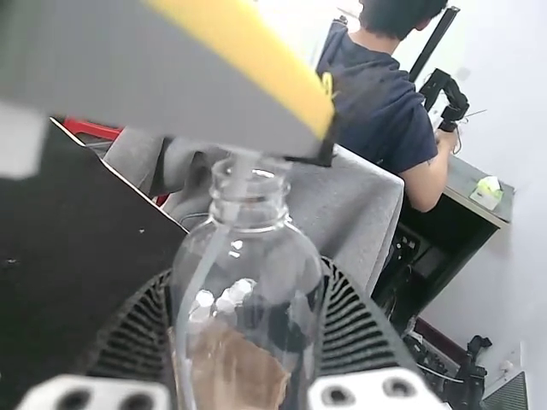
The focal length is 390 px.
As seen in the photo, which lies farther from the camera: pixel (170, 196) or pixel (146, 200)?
Pixel (170, 196)
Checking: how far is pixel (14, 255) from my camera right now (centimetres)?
45.3 cm
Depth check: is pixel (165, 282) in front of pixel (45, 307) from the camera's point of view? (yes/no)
Yes
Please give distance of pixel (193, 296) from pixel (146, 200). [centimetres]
55.1 cm
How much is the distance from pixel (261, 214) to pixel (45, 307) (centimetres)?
40.5 cm
